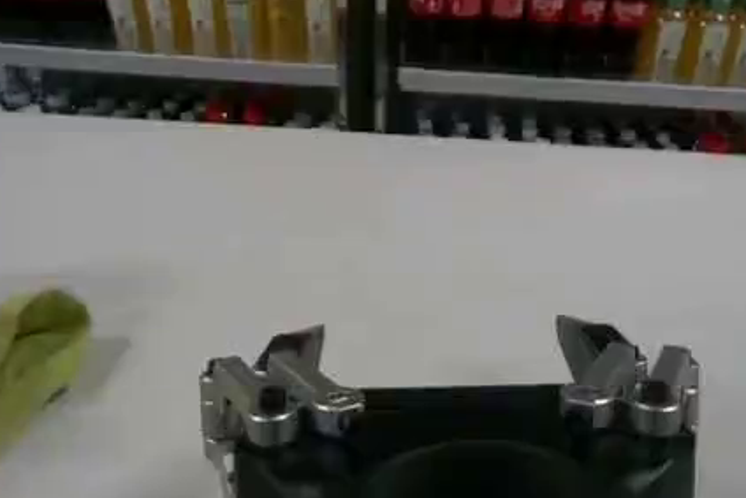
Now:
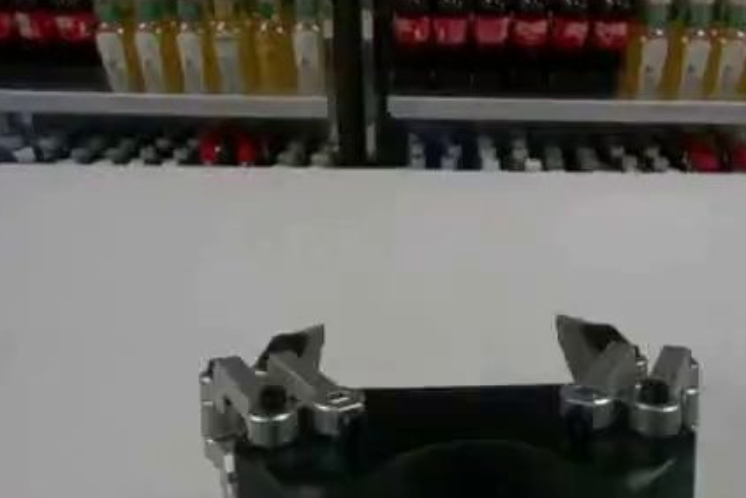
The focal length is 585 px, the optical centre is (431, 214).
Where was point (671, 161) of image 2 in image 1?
[681, 147]
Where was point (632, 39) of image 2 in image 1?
[650, 20]
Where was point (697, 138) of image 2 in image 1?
[709, 125]
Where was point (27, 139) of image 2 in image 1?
[35, 96]
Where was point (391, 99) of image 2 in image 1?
[402, 70]
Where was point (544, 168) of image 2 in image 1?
[553, 146]
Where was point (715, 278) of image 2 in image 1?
[723, 258]
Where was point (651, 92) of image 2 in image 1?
[666, 76]
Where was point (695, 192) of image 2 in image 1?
[707, 174]
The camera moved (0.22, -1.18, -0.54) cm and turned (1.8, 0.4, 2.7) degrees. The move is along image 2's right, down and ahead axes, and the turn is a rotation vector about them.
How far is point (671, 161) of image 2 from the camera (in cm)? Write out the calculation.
Match in image 1: (681, 147)
Lens distortion: small
Corrected for the turn = (681, 147) rotated by (-1.8, -0.4, -2.7) degrees = (672, 154)
Disparity in y = 154 − 161 = -7 px, too small to triangulate
Estimated depth ≈ 120.4 cm
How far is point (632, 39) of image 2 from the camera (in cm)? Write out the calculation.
Match in image 1: (650, 20)
Lens distortion: small
Corrected for the turn = (650, 20) rotated by (-1.8, -0.4, -2.7) degrees = (634, 31)
Disparity in y = 31 − 39 = -8 px, too small to triangulate
Estimated depth ≈ 104.6 cm
